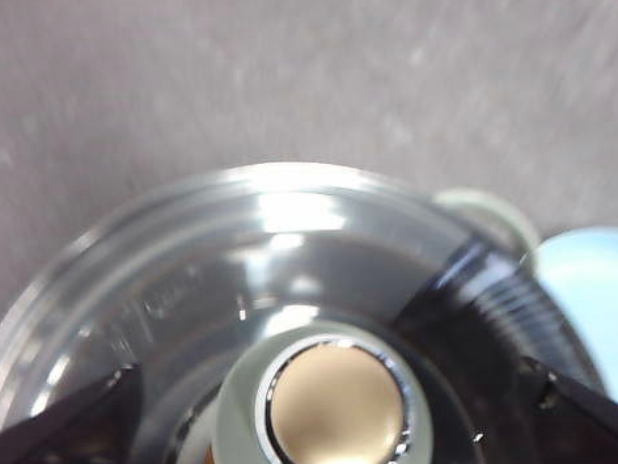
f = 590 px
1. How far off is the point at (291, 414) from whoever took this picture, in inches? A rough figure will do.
Looks like 7 inches.
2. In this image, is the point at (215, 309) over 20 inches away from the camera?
no
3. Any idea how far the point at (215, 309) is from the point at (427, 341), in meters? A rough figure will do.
About 0.10 meters, straight-line.
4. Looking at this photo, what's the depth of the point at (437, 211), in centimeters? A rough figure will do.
29 centimeters or so.
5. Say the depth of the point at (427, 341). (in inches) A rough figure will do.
11 inches, roughly.
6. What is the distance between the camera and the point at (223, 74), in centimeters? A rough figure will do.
It's about 50 centimeters away.
